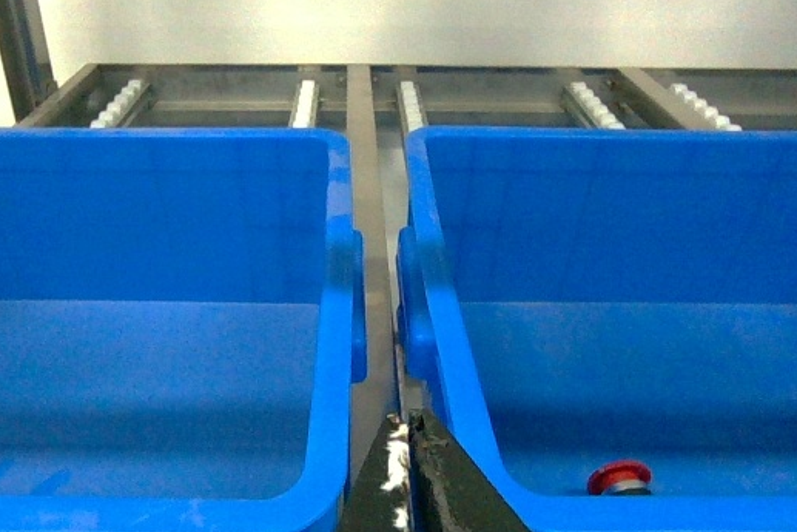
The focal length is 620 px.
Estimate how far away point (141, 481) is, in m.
0.401
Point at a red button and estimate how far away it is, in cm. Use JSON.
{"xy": [617, 478], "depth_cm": 36.5}
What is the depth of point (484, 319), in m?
0.512
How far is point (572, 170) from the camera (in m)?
0.454
